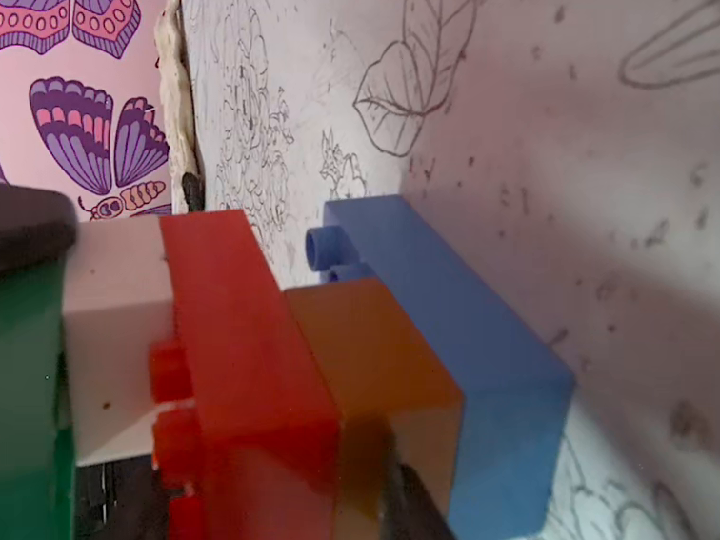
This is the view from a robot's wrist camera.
Identify whichever of the point at (617, 156) and the point at (544, 337) lies farther from the camera. point at (544, 337)
Length of the straight line joining the point at (617, 156) and the point at (681, 68) (mm)? Roughly is fine. Just the number. 15
I need to know which is nearer the camera, the point at (641, 302) or the point at (217, 295). point at (641, 302)
depth from camera for the point at (681, 68)
Measure in mm. Roughly is fine. Just the number. 81
How much distance separates the camera from the point at (435, 265) (mm)? Roughly is fine. Just the number. 132
